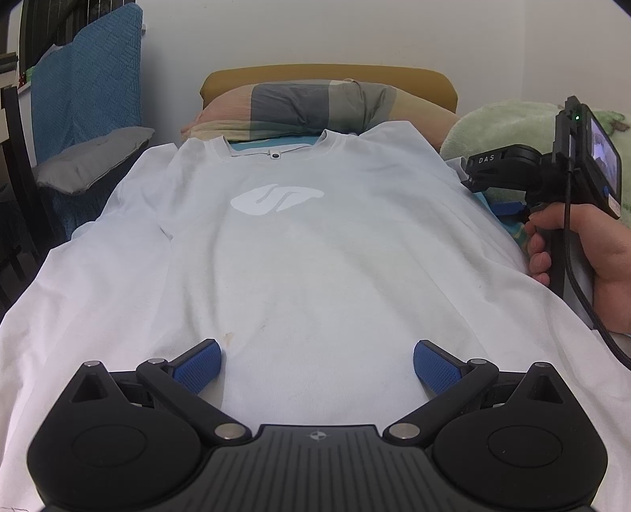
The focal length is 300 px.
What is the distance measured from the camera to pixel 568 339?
13.8cm

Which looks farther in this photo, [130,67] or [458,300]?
[130,67]

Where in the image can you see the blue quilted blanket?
(87, 81)

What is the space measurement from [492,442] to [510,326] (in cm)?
13.8

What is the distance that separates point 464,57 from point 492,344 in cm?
116.1

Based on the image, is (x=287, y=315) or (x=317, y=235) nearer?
(x=287, y=315)

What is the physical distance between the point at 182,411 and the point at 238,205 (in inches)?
9.87

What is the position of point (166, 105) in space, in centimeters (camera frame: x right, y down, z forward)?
(-56.4, -58.2, 92.7)

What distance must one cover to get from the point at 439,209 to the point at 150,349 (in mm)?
252

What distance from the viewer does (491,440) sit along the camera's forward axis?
0.156 ft

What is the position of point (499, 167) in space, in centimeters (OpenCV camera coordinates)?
(16.9, -8.4, 22.8)

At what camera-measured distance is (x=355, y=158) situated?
40.2cm

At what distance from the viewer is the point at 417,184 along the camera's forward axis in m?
0.29

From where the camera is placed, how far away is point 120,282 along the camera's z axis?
19.3 centimetres

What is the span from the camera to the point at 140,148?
719 millimetres

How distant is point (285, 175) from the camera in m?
0.36

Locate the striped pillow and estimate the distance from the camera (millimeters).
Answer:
[315, 107], 564 millimeters

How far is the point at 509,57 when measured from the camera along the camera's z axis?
80.2 cm

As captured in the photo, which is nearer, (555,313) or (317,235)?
(555,313)
